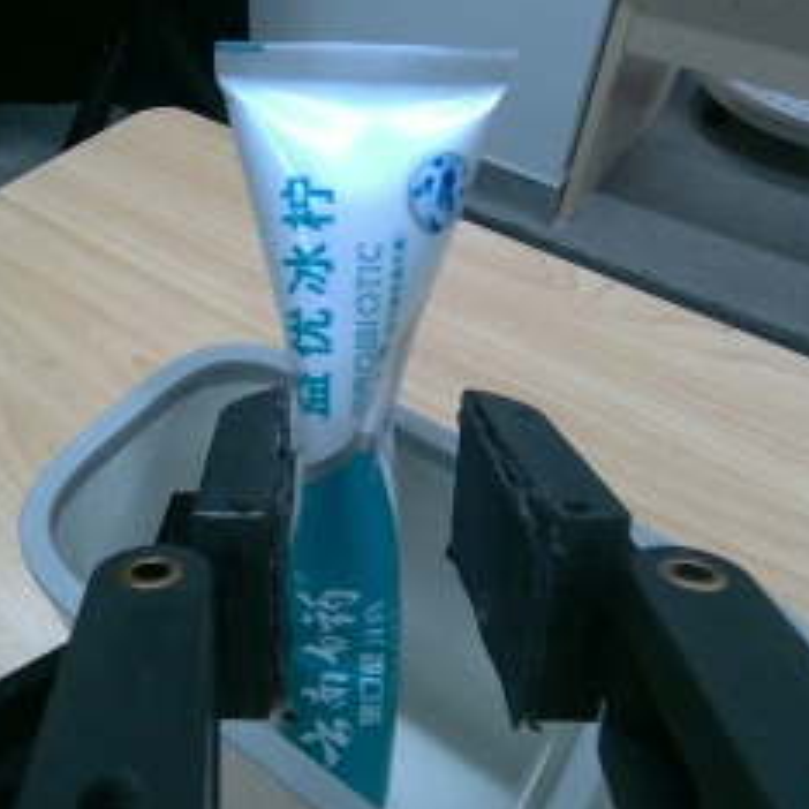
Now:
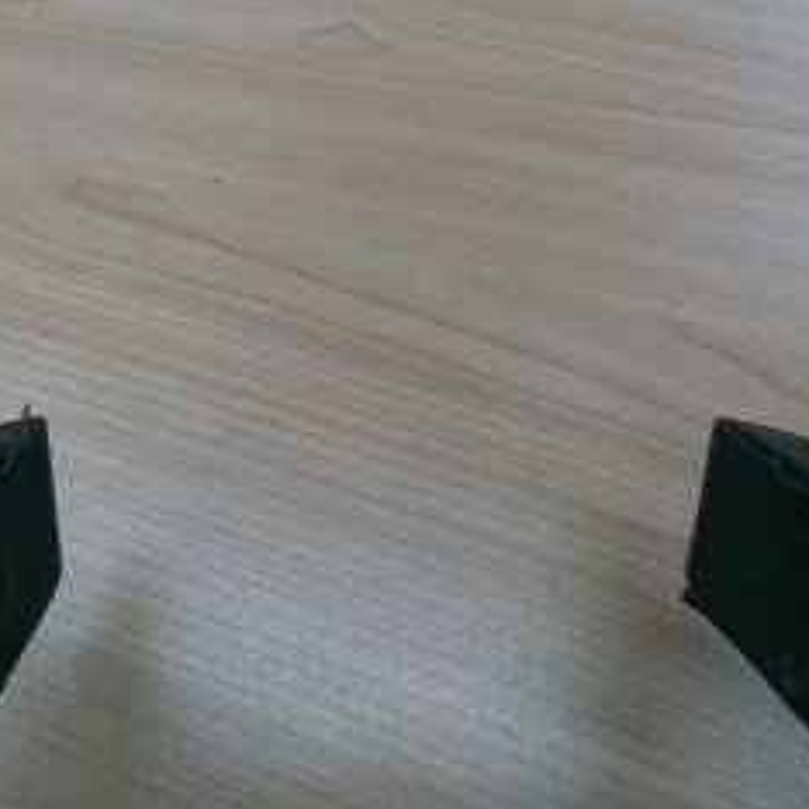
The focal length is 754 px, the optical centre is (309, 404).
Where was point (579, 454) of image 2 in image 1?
out of view
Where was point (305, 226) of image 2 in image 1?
out of view
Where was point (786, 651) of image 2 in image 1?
on the gripper
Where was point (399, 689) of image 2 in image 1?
out of view
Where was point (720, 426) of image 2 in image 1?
on the gripper
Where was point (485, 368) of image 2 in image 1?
out of view
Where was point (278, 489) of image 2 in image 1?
out of view
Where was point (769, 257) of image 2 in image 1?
out of view
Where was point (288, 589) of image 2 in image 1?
out of view
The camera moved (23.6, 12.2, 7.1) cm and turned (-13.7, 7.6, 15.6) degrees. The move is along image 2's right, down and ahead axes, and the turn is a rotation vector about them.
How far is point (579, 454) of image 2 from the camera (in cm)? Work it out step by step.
Match in image 1: out of view, so can't triangulate
Depth by eye ≈ 11.9 cm
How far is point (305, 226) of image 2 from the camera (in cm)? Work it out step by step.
Match in image 1: out of view, so can't triangulate
Depth by eye ≈ 14.3 cm
